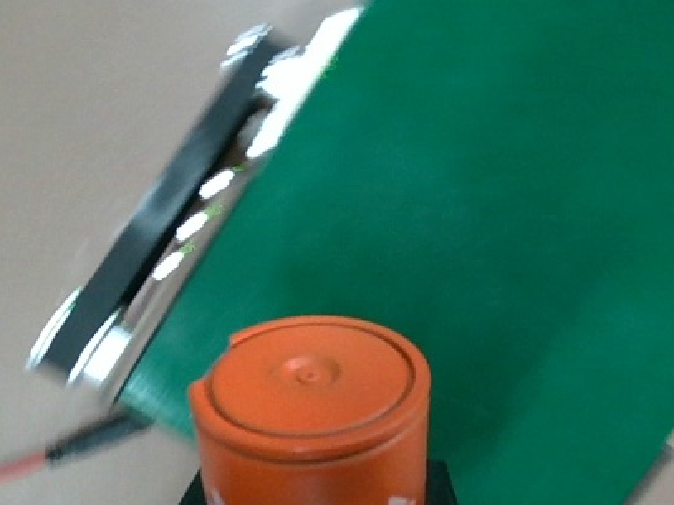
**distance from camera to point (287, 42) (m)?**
0.240

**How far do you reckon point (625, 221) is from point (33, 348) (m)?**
0.223

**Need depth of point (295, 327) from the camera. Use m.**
0.130

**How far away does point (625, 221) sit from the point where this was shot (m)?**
0.181

